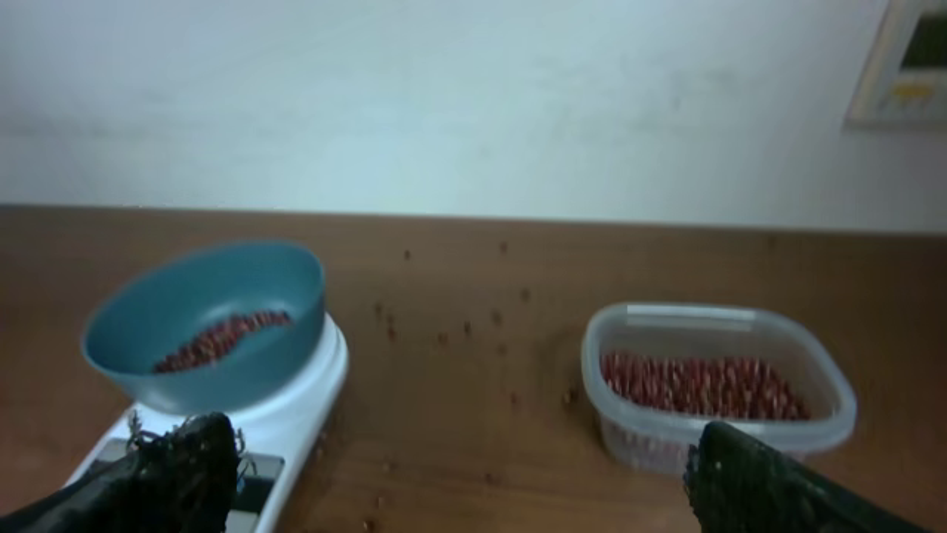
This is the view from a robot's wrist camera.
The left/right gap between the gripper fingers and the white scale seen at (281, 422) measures 0.14 meters to the left.
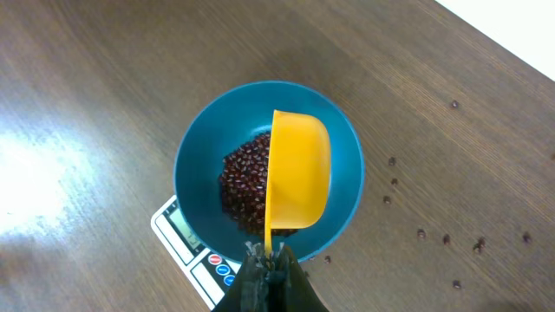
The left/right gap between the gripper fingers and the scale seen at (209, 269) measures 0.07 meters to the left.
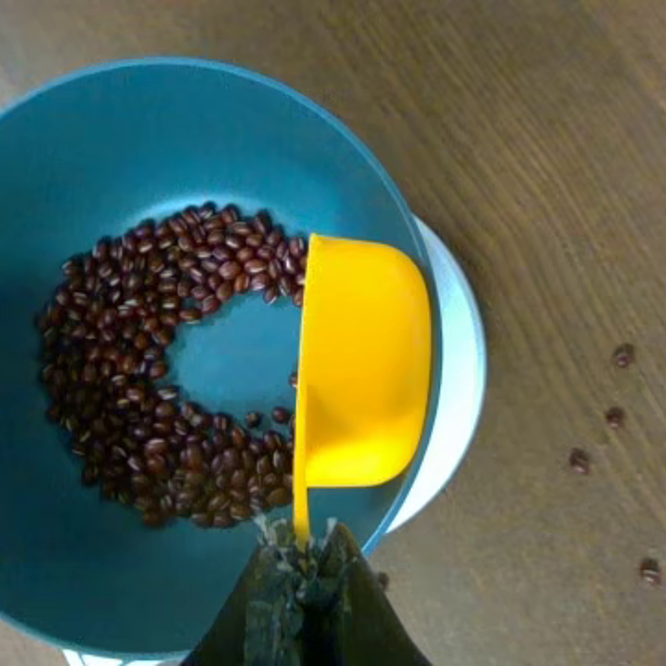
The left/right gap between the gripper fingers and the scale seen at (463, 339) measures 0.05 meters to the right.
